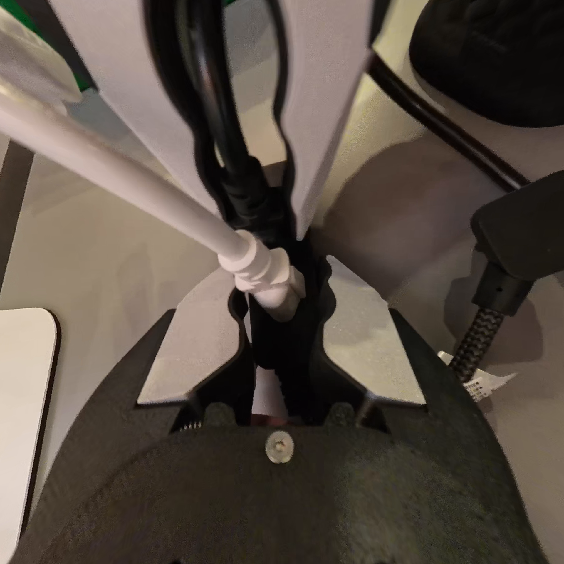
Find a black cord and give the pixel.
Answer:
(226, 143)

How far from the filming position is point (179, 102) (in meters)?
0.065

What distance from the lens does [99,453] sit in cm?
5.1

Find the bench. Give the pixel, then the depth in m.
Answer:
[100, 259], 0.195 m

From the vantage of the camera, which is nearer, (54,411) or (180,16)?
(180,16)

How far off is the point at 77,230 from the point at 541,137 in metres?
0.337

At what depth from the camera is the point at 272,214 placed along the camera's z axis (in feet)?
0.303

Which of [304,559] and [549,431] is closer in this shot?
[304,559]

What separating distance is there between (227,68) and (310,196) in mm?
44

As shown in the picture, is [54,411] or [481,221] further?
[54,411]

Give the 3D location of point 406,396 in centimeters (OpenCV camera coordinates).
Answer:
(3.3, 3.0, 6.2)

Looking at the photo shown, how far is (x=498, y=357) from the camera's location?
0.378 ft

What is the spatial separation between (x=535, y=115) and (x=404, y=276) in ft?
0.365

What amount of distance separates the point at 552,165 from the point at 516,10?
0.294 feet

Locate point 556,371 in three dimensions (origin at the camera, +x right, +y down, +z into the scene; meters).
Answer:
(0.126, 0.041, 0.108)

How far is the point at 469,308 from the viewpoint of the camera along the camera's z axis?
0.404ft

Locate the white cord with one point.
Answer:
[171, 201]

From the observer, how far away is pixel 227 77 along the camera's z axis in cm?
6.6

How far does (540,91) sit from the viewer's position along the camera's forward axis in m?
0.125

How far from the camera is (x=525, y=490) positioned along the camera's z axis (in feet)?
0.335
